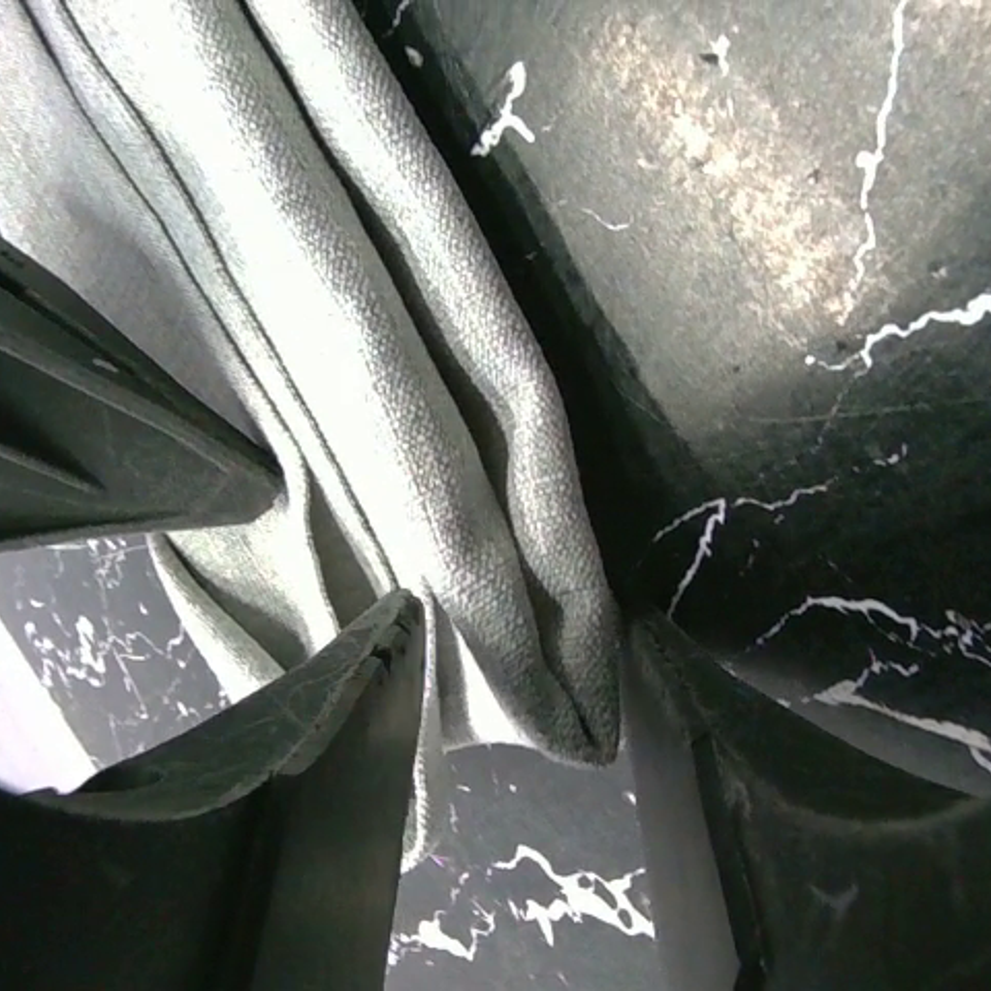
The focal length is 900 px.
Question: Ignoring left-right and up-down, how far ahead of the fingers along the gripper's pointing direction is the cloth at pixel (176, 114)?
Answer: Approx. 61mm.

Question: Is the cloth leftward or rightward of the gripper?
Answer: Pretty sure it's left.

